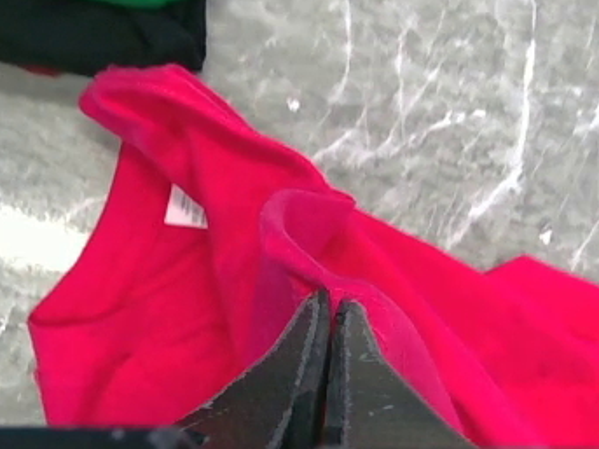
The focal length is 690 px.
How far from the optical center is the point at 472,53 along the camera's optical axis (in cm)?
41.6

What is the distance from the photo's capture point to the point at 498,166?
41.1cm

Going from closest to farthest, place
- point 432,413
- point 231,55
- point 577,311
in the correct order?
point 432,413, point 231,55, point 577,311

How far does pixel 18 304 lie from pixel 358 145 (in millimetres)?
190

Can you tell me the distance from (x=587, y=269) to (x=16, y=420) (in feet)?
1.090

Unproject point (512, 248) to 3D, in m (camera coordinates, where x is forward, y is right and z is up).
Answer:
(0.406, 0.130, -0.015)

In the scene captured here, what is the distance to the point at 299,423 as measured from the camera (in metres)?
0.084

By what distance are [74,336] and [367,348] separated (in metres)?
0.238

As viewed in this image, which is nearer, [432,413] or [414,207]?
[432,413]

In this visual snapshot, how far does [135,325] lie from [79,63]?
120 mm

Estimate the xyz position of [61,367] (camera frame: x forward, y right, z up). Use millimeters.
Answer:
(316, -106, -64)

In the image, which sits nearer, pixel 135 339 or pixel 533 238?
pixel 135 339

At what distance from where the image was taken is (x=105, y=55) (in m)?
0.303

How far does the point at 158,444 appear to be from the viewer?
0.038m

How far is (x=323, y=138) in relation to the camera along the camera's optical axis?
37.8cm

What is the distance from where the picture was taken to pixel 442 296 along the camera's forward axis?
14.38 inches

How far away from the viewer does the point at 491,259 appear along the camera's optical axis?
400 mm

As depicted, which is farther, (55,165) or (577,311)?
(577,311)

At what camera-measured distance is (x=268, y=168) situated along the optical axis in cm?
31.9

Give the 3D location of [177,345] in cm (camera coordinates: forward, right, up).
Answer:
(33.2, -5.8, -5.8)

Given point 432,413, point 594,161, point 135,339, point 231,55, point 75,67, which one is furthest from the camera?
point 594,161

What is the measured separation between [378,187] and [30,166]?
6.99 inches

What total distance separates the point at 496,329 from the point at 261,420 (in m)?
0.313
